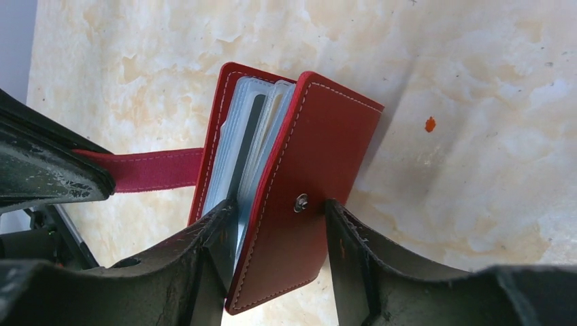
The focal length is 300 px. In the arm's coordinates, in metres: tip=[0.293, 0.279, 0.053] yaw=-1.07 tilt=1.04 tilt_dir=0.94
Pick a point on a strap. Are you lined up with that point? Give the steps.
Strap: pixel (162, 170)
Going straight down, the gripper lands at: (280, 205)
Gap right in the image ≈ -0.033 m
Gap up in the image ≈ 0.017 m
Image right, in the arm's axes = (cos(yaw), sin(yaw)) = (cos(-1.07), sin(-1.07)) = (0.480, -0.877)
Image up, in the arm's axes = (-sin(yaw), cos(yaw)) = (0.877, 0.480)
Move = gap right × image right + gap up × image up = -0.033 × (0.480, -0.877) + 0.017 × (0.877, 0.480) = (-0.001, 0.037) m
New position = tip + move = (0.293, 0.279) + (-0.001, 0.037) = (0.292, 0.316) m
Length of the move = √((-0.001)² + 0.037²) = 0.037 m
Lined up (within 0.02 m)? 0.037 ≥ 0.02, so no
